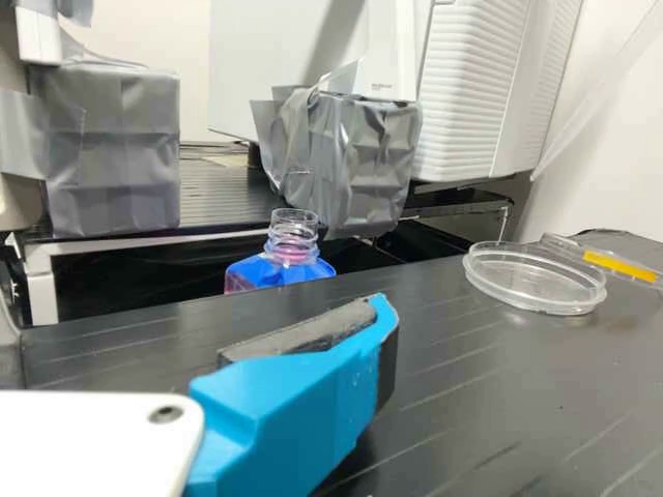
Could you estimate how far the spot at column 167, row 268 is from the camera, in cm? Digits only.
66.7
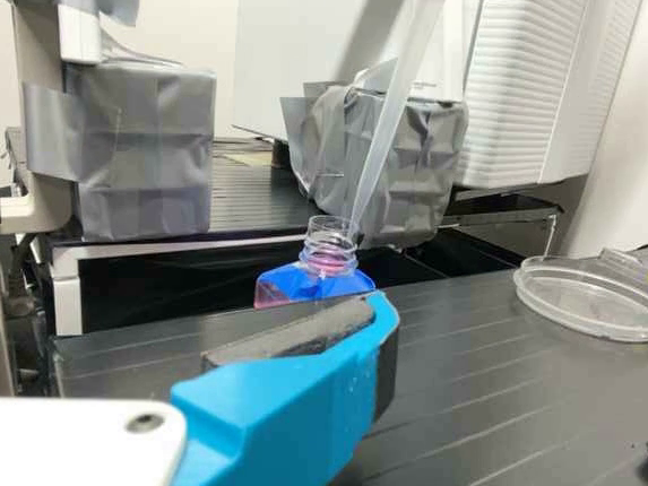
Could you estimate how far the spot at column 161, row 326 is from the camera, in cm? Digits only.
24.6
